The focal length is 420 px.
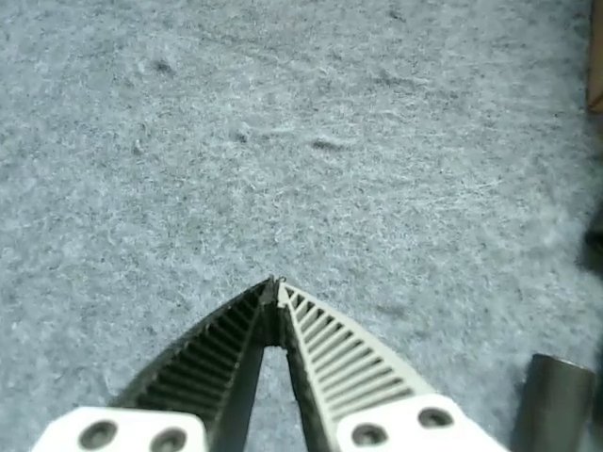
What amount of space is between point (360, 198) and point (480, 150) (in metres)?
0.053

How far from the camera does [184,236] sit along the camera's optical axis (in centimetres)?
17.2

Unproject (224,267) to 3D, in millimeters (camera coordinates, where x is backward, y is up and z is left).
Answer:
(-167, -17, 30)

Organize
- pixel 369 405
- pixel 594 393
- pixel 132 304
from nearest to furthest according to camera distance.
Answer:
pixel 369 405 < pixel 594 393 < pixel 132 304

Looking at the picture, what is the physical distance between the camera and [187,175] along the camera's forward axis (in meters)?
0.181

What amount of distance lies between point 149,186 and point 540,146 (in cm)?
16.2

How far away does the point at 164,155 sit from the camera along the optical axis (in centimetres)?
18.5

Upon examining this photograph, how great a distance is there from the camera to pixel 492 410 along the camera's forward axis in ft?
0.472

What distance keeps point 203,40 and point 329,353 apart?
16.6 cm

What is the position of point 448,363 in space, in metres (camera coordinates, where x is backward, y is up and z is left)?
(-0.149, -0.048, -0.051)

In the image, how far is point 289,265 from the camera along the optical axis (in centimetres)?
16.5

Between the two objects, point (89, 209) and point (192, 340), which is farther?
point (89, 209)

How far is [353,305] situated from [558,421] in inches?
2.81

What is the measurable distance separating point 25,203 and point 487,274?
19.0cm

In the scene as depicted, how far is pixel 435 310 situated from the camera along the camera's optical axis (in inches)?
6.11

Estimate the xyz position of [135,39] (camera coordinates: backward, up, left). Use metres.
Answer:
(-0.206, 0.090, 0.080)

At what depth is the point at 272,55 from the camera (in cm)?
19.6

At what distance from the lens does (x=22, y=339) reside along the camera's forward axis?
16.4 cm

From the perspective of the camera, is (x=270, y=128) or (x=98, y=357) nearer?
(x=98, y=357)

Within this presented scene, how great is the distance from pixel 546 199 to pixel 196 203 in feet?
0.455

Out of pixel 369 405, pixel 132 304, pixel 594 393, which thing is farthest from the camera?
pixel 132 304

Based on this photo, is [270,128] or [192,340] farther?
[270,128]

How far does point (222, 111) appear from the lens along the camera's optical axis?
18.9 cm
